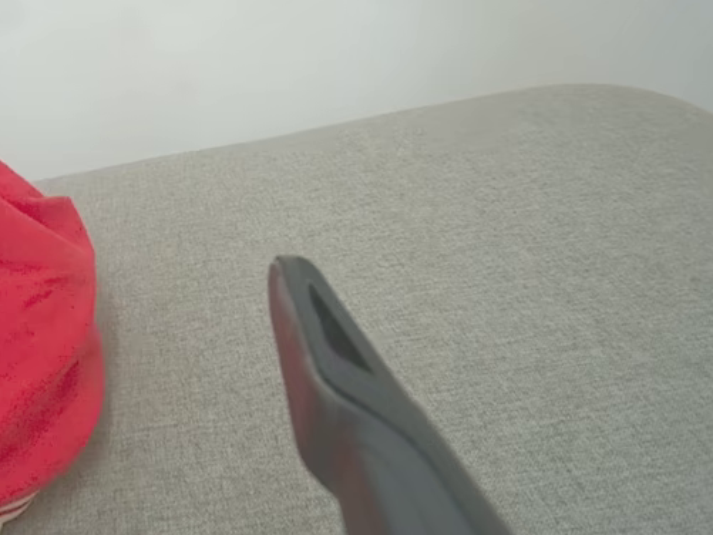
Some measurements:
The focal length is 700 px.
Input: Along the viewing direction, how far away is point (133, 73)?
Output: Somewhere near 0.553 metres.
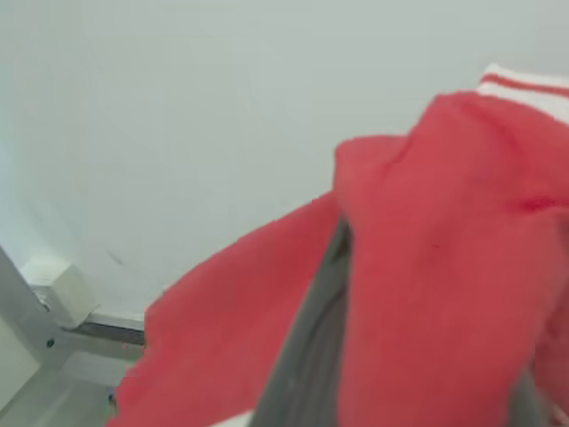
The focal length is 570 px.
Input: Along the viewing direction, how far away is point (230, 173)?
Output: Somewhere near 0.606 metres.
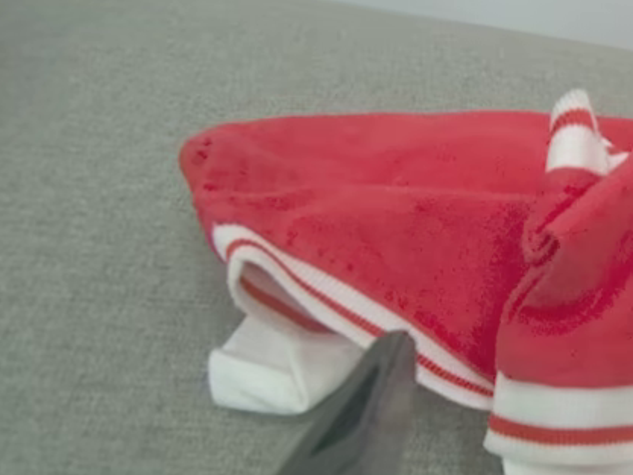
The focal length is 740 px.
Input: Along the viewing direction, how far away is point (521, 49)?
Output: Somewhere near 0.365 metres.
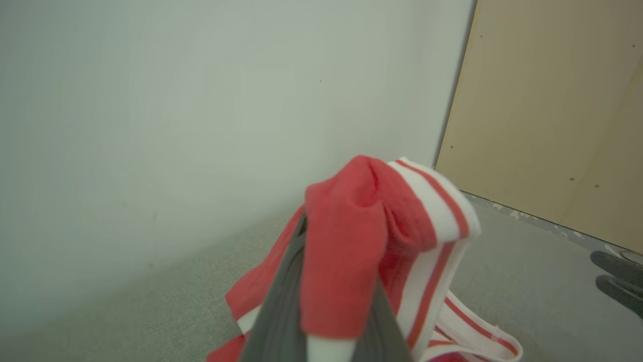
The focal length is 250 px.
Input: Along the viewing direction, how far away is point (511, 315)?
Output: Somewhere near 0.258 metres.
